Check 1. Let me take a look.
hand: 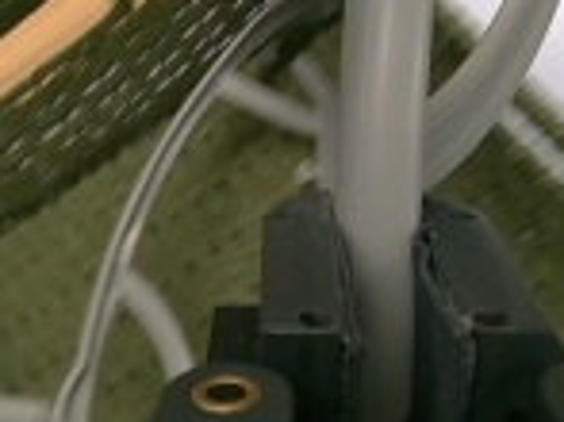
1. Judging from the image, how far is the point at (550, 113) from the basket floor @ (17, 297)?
~10.4 inches
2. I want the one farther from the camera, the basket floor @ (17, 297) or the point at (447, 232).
the basket floor @ (17, 297)
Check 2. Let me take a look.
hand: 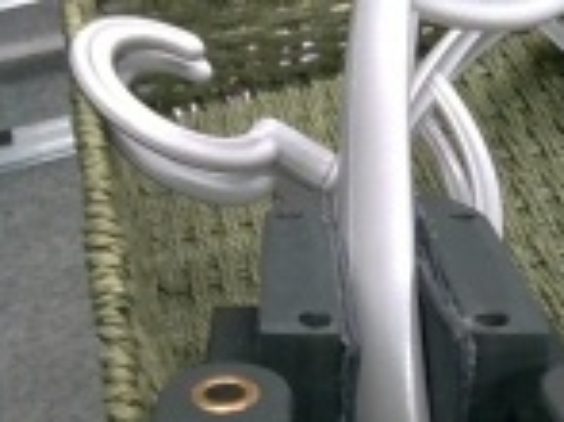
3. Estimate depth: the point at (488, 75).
~15.1 inches
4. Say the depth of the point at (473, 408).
~3.1 inches
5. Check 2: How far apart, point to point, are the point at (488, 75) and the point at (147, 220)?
~6.7 inches
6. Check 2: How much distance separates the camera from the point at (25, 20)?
~57.7 inches
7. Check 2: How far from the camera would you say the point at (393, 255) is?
~3.8 inches
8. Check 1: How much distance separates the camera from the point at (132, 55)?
~14.9 inches
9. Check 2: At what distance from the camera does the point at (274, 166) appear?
~8.1 inches
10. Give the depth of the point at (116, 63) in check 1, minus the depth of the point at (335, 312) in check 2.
11.6 inches
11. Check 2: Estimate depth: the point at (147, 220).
~13.3 inches
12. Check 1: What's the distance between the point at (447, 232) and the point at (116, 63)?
~12.0 inches
